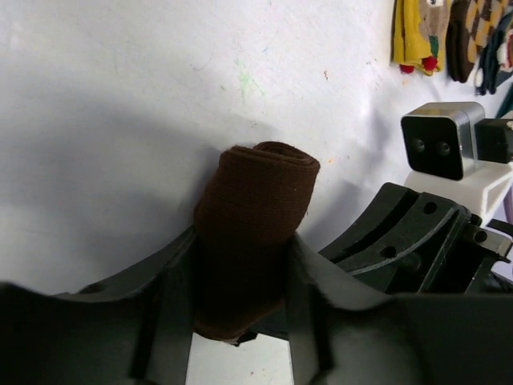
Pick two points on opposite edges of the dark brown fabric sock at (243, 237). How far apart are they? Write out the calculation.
Real size ≈ 9.3 cm
Edge pixels: (216, 339), (270, 142)
Apparent size = √((270 − 216)² + (339 − 142)²) = 204 px
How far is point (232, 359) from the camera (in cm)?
19.6
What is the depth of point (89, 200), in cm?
11.6
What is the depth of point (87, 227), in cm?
11.8
